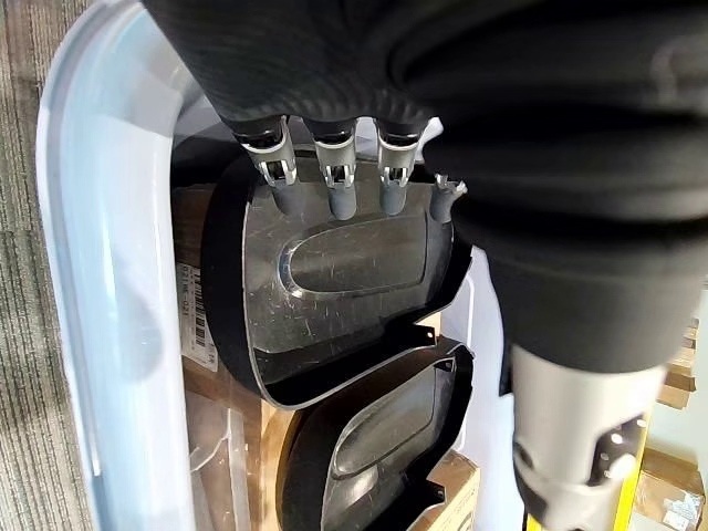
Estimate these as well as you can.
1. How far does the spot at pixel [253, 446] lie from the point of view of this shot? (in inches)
8.5 inches
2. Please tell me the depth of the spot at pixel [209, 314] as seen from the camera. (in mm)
162 millimetres
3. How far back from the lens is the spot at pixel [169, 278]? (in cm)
9.8 centimetres
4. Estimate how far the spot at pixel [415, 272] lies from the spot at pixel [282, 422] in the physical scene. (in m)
0.170 metres
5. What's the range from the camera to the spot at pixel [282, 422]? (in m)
0.224 metres
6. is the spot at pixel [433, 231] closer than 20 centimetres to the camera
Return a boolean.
false
